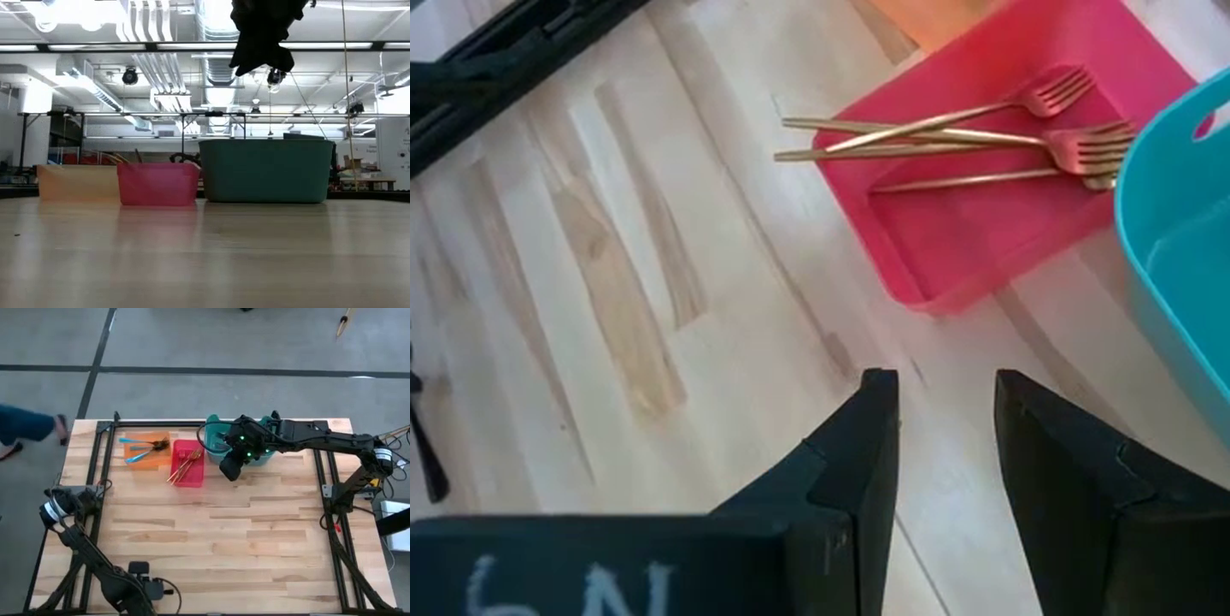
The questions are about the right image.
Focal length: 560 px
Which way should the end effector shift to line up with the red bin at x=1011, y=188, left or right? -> Confirmed: right.
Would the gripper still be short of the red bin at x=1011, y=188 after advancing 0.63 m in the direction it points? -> No
